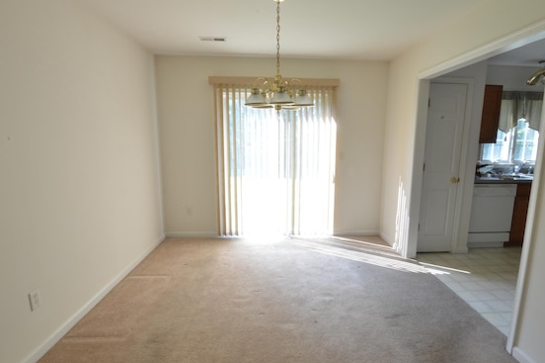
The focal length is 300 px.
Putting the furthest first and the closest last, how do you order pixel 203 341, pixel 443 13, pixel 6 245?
pixel 443 13 > pixel 203 341 > pixel 6 245

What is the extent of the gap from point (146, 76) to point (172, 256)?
239 centimetres

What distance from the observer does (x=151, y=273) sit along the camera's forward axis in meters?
3.41

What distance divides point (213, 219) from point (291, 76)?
2.44m

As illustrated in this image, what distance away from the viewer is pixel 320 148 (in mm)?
4497

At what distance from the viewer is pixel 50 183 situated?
7.44 feet

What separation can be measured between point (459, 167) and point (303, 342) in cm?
304

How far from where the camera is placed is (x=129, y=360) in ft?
6.80

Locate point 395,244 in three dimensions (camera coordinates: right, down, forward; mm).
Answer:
(1755, 904, 4120)

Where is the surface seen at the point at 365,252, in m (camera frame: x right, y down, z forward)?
(1.29, 0.98, 4.00)

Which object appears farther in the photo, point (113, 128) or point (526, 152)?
point (526, 152)

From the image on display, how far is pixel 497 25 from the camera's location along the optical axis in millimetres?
2256

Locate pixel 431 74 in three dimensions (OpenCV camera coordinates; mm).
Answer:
(1760, -1170, 3234)

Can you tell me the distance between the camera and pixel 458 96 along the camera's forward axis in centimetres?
367

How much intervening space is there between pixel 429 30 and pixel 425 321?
2.90 meters

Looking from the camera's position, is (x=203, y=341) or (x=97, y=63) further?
(x=97, y=63)

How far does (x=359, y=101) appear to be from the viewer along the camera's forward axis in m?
4.46

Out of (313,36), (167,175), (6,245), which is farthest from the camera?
(167,175)

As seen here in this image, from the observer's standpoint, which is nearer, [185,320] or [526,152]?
[185,320]

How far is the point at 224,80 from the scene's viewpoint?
4243mm

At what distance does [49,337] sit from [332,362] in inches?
81.2

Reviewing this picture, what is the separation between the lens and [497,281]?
314 cm

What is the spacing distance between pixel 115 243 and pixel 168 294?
81 cm
